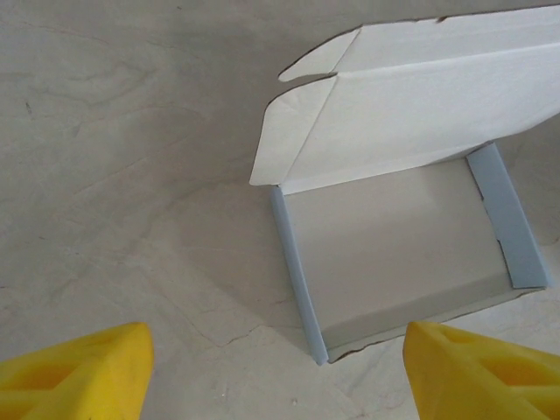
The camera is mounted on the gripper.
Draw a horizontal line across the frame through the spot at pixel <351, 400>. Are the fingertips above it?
yes

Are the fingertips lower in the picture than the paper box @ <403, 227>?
yes

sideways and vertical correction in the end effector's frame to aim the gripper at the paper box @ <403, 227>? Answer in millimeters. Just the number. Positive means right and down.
(112, 72)

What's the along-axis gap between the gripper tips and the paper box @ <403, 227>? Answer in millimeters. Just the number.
195

